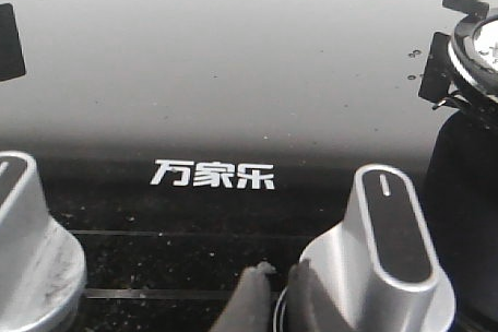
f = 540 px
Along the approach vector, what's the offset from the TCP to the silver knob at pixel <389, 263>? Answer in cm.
0.8 cm

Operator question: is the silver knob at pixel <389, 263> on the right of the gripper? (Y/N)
Y

